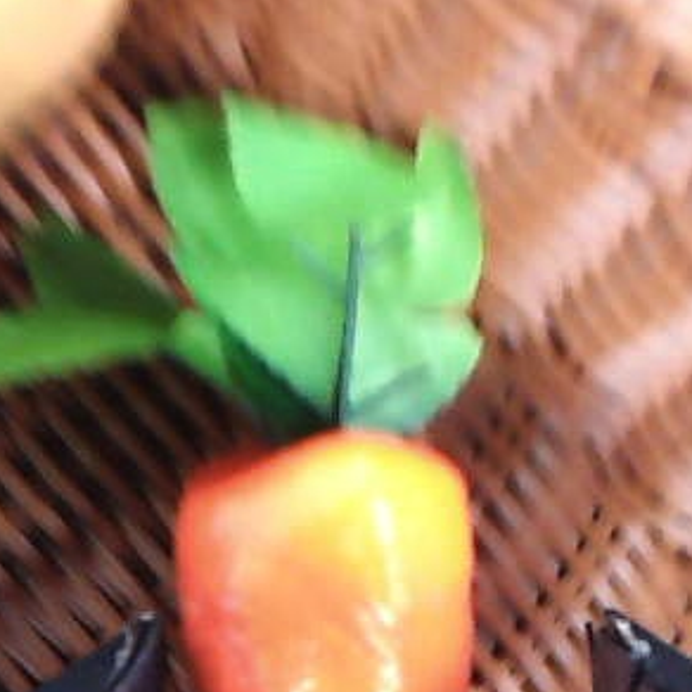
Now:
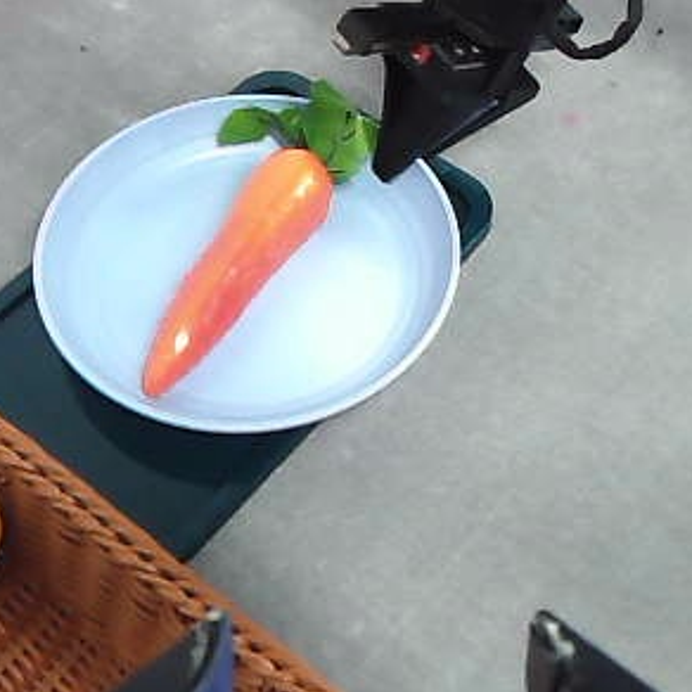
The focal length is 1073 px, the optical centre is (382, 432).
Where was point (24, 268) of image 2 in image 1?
out of view
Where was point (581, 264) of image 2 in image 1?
out of view
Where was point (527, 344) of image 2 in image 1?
out of view
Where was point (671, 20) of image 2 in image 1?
out of view
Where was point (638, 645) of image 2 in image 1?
out of view
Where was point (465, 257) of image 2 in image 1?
out of view
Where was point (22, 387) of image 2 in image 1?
out of view
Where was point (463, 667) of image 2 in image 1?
out of view
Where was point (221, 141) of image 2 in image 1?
out of view
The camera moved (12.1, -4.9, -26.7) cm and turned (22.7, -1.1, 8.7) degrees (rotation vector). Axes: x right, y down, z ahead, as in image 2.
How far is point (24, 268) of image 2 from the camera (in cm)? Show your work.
Match in image 1: out of view, so can't triangulate
Estimated depth ≈ 54.4 cm
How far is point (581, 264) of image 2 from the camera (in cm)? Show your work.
Match in image 1: out of view, so can't triangulate
Estimated depth ≈ 55.4 cm
